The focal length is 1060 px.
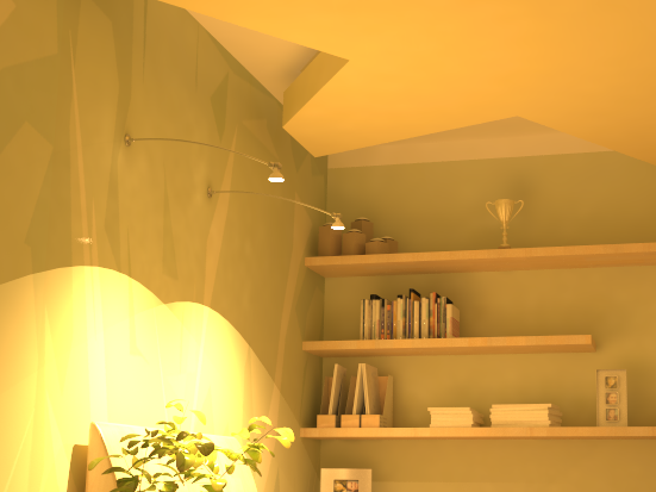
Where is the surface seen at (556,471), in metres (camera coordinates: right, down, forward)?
(1.04, 1.03, 4.72)

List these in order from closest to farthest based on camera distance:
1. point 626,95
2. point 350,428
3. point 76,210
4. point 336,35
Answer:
1. point 76,210
2. point 336,35
3. point 626,95
4. point 350,428

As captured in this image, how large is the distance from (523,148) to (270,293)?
1.48 metres

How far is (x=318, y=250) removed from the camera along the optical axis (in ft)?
16.6

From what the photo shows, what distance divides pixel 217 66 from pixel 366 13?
1005 mm

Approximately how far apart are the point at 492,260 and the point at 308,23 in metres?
1.77

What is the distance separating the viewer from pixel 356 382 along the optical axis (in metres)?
4.84

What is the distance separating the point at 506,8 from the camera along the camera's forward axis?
10.6 ft

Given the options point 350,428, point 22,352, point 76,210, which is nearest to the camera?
point 22,352

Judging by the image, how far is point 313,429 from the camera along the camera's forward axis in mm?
4814

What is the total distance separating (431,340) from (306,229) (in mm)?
822

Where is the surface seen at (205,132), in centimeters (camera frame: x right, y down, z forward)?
(-45, -42, 402)

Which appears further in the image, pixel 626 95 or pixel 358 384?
pixel 358 384

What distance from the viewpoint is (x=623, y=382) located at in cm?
457

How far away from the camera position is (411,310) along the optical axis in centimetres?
486

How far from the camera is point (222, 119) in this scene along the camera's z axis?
164 inches

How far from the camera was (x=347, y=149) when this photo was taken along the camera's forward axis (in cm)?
462

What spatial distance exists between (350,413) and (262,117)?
144 centimetres

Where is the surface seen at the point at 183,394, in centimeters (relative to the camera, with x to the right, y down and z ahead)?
(-50, 52, 373)

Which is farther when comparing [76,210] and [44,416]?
[76,210]

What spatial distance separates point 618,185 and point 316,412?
5.91 ft

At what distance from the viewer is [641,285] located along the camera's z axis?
4782mm

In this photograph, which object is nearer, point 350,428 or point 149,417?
point 149,417
